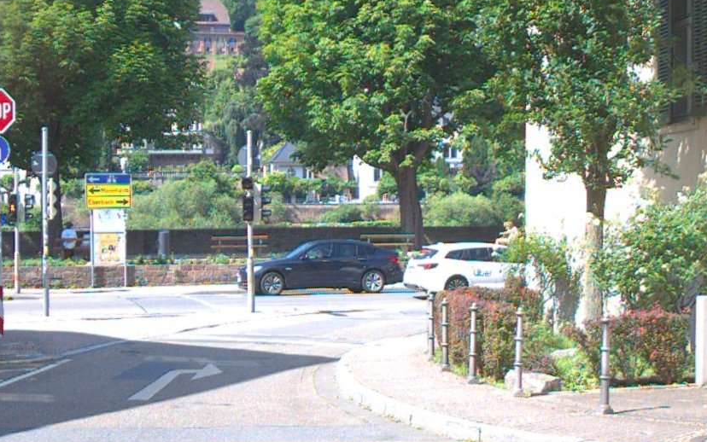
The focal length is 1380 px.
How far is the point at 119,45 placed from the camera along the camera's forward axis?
4640 cm

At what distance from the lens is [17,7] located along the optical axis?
152 ft

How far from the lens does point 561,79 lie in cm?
1694

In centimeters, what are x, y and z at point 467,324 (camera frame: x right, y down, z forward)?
(138, 121, 1693)

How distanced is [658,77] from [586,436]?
20.8 feet

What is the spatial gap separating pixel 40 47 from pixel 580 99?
3155 centimetres

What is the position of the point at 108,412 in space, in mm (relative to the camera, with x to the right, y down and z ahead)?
(-2553, 1909, 14196)

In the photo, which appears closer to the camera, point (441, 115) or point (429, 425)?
point (429, 425)

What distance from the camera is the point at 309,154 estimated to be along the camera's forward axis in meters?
58.3

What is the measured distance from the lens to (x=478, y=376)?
16.3 m

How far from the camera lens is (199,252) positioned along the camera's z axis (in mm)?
51508

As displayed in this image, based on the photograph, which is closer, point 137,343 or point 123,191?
point 137,343

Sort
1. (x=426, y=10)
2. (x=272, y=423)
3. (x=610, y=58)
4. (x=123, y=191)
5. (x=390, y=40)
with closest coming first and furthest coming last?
1. (x=272, y=423)
2. (x=610, y=58)
3. (x=123, y=191)
4. (x=426, y=10)
5. (x=390, y=40)

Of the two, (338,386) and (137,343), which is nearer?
(338,386)

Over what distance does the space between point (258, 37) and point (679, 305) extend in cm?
4267

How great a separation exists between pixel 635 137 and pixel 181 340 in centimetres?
1017

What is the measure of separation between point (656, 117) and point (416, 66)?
34.3 meters

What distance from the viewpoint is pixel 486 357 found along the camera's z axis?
16712 millimetres

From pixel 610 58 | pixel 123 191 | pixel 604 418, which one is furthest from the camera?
pixel 123 191

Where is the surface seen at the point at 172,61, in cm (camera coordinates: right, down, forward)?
(-648, -548, 4937)

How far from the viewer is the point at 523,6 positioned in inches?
685

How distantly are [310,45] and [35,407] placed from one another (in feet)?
131

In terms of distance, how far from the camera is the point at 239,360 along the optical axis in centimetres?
2075
